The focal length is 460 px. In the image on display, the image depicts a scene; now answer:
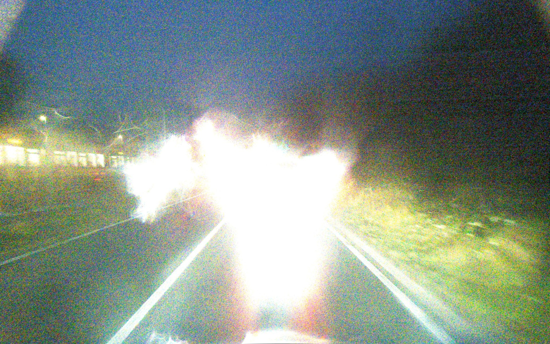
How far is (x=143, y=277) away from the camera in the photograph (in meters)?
6.72

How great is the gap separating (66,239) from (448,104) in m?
12.0

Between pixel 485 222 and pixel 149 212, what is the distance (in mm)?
12028

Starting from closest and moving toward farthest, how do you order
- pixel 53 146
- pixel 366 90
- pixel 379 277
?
1. pixel 379 277
2. pixel 53 146
3. pixel 366 90

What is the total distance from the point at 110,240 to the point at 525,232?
7974 millimetres

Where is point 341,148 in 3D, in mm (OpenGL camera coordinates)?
(5486, 1730, -40690)

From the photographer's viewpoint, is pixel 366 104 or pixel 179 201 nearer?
pixel 179 201

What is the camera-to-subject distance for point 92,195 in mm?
22908

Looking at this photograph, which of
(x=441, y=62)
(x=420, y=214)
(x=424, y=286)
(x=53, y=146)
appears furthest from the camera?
(x=53, y=146)

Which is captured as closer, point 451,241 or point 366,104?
point 451,241

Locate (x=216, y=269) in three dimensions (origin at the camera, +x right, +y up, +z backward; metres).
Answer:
(-0.96, -1.47, -7.14)

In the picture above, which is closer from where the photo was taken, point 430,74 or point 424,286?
point 424,286

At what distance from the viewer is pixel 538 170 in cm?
1092

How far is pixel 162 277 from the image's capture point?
6.83m

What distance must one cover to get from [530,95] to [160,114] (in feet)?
76.6

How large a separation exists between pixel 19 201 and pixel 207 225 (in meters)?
8.11

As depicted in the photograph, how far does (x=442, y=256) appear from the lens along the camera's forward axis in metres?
7.09

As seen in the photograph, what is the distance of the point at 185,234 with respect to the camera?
10.8 m

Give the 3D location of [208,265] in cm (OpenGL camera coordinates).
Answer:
(-114, -146, -741)

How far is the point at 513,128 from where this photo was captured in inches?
572

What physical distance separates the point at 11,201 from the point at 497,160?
1594cm

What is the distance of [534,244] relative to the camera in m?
6.28

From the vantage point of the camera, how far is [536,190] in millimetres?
10442
